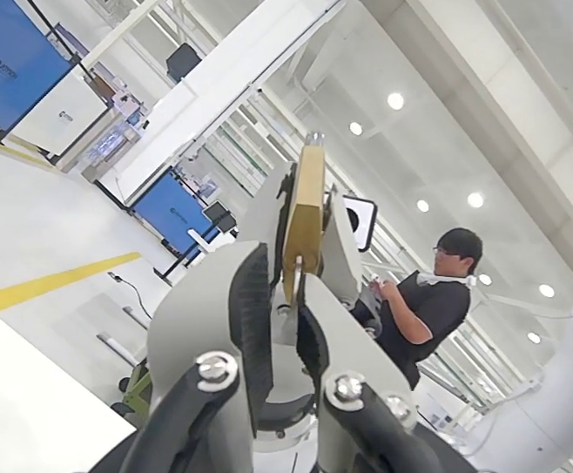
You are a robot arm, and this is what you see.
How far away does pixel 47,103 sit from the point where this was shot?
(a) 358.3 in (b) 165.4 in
b
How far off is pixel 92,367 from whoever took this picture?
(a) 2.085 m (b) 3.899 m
a
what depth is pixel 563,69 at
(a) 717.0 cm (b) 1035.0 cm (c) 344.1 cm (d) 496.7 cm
a
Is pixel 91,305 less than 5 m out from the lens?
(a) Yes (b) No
a
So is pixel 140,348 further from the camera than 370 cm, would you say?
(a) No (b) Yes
a
